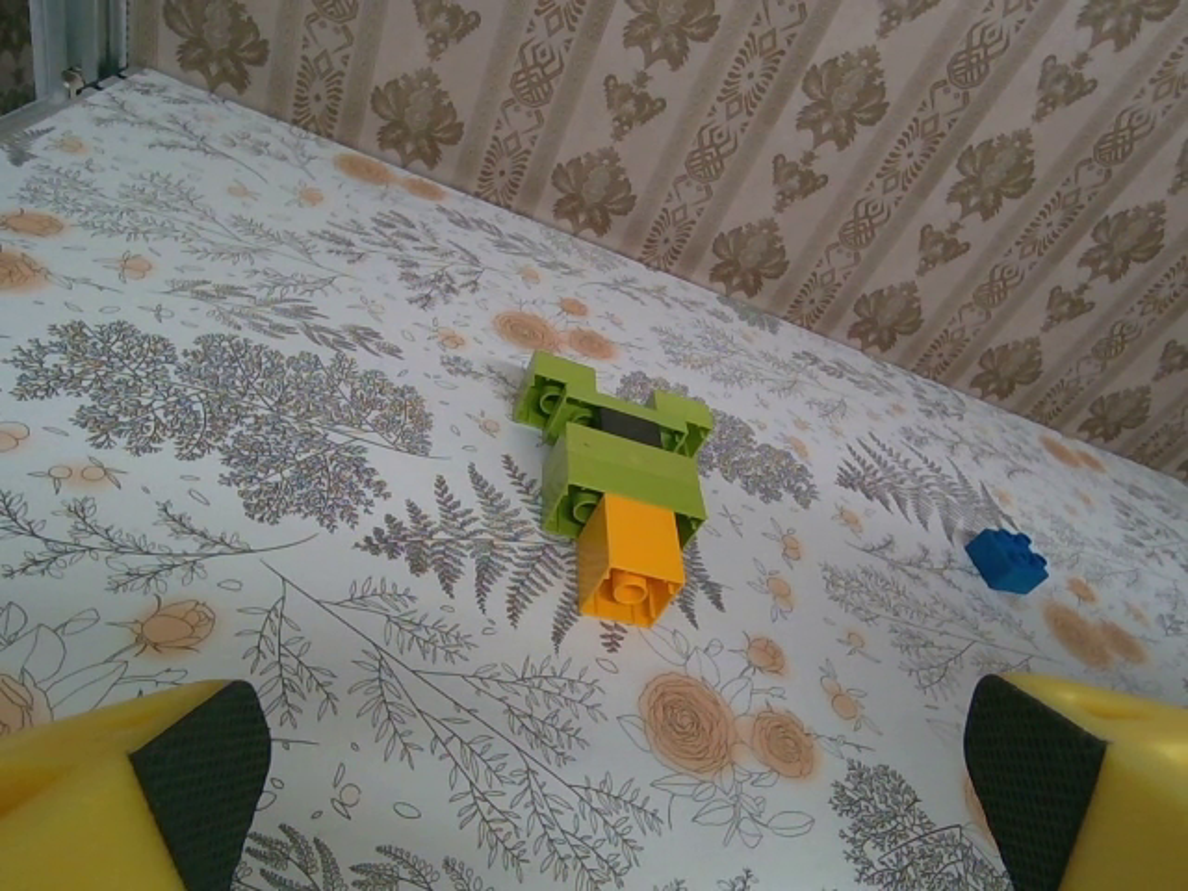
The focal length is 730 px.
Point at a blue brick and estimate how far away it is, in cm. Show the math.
Pixel: (999, 552)
Endpoints: (985, 531), (1029, 589)
Size in the image = sqrt((1029 - 985)**2 + (589 - 531)**2) = 73 px
Real size ~ 4.1 cm
Distance from the camera = focal length * real size / size in the image = 730 * 4.1 / 73 = 41.0 cm
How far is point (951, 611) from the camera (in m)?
0.388
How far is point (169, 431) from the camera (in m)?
0.268
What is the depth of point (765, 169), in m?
0.557
